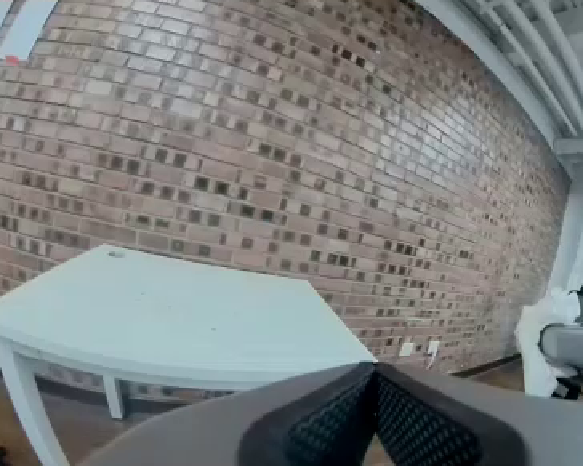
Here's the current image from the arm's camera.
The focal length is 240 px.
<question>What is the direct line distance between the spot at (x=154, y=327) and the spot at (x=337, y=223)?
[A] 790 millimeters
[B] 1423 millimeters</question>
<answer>A</answer>
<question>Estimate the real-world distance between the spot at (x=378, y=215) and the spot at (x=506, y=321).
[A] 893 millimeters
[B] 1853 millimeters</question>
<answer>B</answer>
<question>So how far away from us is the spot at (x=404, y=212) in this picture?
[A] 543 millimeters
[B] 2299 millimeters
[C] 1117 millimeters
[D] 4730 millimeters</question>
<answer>C</answer>
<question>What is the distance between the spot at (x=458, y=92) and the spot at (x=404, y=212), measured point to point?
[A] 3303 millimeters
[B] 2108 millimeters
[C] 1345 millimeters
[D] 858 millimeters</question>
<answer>D</answer>
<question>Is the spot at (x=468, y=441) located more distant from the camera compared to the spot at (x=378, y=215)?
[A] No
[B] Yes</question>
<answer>A</answer>
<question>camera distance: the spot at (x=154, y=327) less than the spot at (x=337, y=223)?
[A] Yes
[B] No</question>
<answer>A</answer>
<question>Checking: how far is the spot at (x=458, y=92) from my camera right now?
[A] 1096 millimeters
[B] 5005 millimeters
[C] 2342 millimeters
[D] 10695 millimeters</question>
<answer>A</answer>
